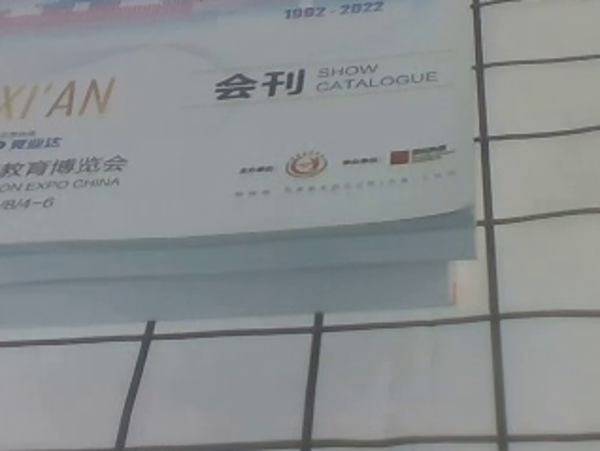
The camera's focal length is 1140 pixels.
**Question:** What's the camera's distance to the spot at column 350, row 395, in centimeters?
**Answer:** I'd estimate 31.4 cm.

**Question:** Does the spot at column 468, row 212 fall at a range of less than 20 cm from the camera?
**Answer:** no

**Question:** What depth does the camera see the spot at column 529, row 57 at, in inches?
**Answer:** That's 15.9 in.

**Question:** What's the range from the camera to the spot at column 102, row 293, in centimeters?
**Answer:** Around 35.7 cm.

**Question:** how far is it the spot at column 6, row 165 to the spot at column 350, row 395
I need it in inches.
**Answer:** Looks like 5.8 in.

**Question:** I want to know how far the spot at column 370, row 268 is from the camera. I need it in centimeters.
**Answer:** It's 32.8 cm away.

